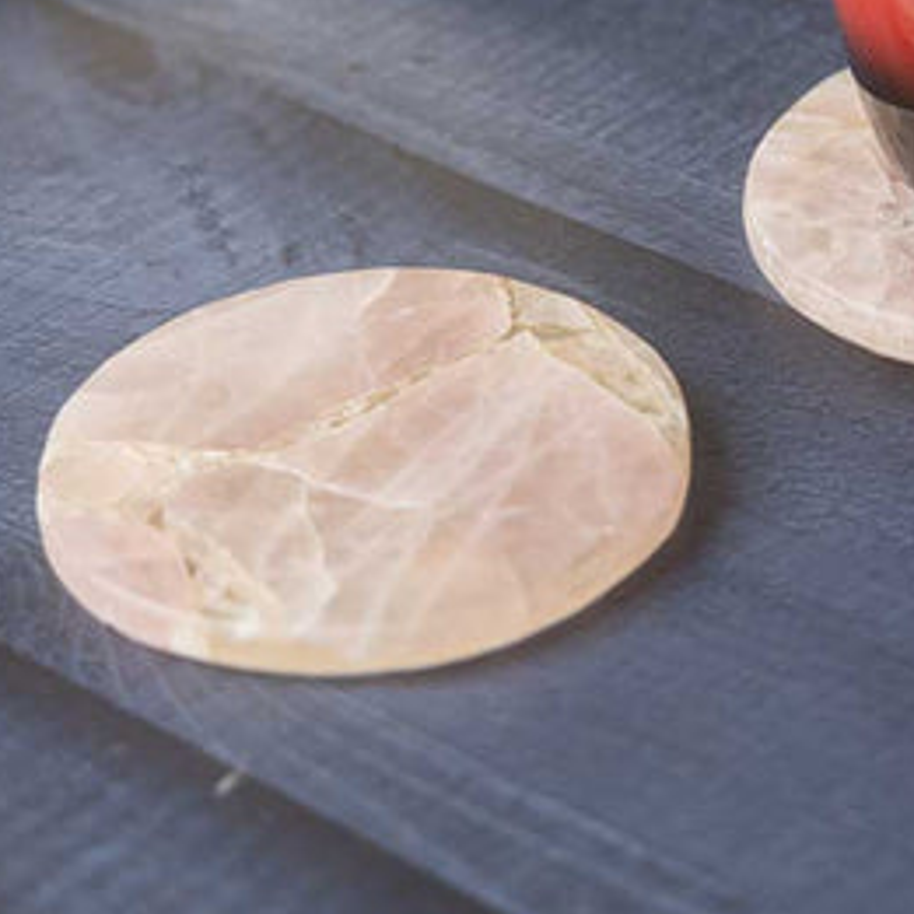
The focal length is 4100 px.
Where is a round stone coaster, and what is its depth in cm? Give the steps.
Position in the image: (362, 474)
Edge pixels: (40, 509), (684, 432)
Size in pixels = √((684 - 40)² + (509 - 432)²) = 649 px
Physical size ≈ 10.3 cm
Depth = focal length × physical size / size in pixels = 4100 × 10.3 / 649 = 65.1 cm
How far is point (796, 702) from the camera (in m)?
0.617
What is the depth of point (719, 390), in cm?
67.5
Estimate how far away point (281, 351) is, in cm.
67.8
